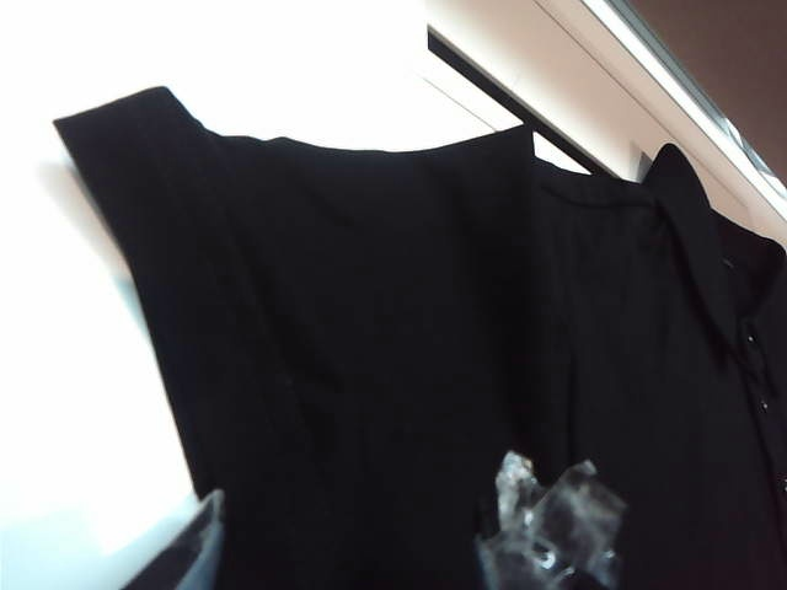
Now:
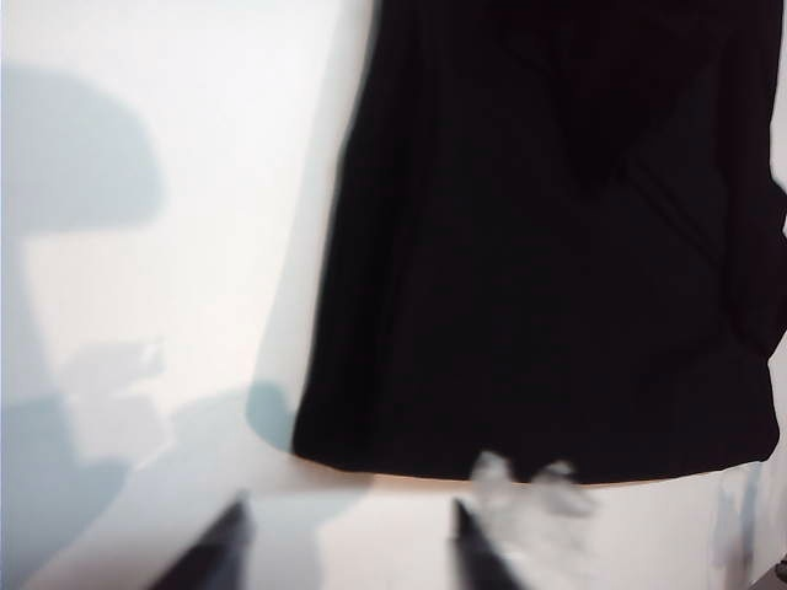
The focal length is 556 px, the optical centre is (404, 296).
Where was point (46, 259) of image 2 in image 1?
out of view
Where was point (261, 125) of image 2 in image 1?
out of view
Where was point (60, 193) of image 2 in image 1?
out of view
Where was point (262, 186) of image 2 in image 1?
out of view
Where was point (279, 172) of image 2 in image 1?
out of view
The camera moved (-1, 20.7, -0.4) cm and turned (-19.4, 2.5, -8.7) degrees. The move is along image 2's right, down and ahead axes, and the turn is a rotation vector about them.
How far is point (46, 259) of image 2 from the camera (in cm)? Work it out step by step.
Same point in image 1: out of view, so can't triangulate
Depth by eye ≈ 9.9 cm
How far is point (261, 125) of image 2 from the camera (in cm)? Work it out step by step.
Same point in image 1: out of view, so can't triangulate
Depth by eye ≈ 12.8 cm
